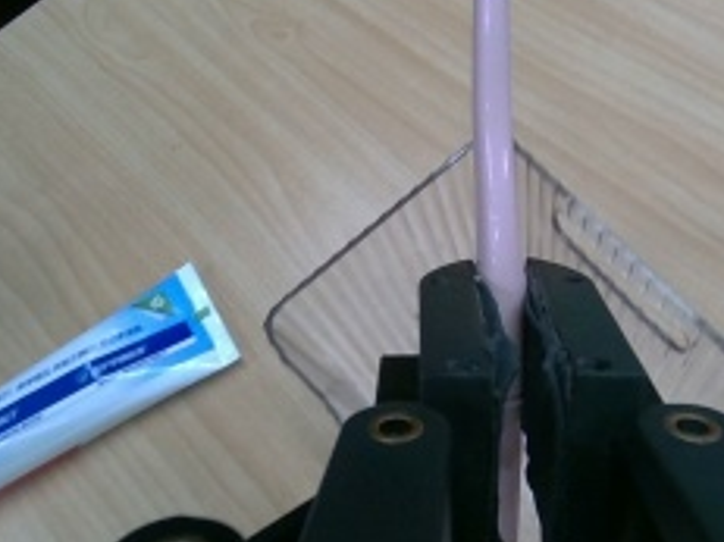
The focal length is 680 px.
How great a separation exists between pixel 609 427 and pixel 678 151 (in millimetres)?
272

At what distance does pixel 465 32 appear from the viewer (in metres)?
0.370

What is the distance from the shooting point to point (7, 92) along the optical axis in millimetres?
444

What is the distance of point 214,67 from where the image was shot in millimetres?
407

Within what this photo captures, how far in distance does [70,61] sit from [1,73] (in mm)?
47

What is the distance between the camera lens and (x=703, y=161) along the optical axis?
0.300 m

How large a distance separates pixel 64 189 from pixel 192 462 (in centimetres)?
18.1

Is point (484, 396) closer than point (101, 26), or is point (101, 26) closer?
point (484, 396)

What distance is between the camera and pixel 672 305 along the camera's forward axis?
162 mm

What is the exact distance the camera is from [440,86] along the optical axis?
359 millimetres

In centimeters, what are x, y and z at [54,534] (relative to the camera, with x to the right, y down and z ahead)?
(-12.9, 11.2, 30.5)

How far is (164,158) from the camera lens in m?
0.386

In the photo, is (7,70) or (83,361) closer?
(83,361)

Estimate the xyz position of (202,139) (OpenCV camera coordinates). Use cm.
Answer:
(-8.6, -7.2, 38.5)

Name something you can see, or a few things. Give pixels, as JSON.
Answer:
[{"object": "pink toothbrush", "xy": [493, 139]}]

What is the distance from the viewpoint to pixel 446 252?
228 millimetres

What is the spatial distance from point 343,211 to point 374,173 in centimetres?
2.5
